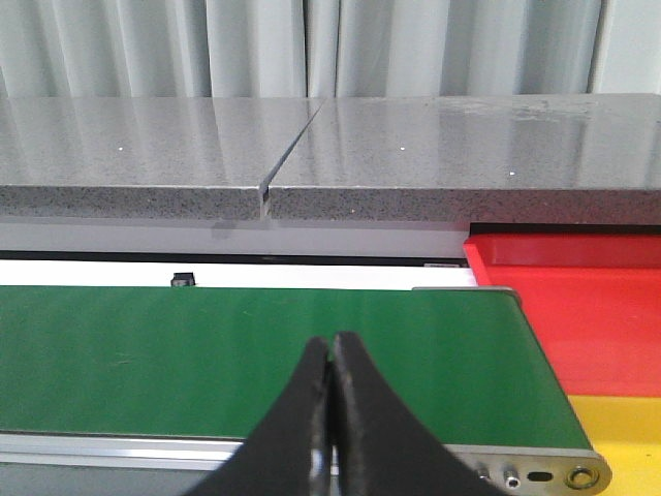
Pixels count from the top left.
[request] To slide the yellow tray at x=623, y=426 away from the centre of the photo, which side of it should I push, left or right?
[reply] left
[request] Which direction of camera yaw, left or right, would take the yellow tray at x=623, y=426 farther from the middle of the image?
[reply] left
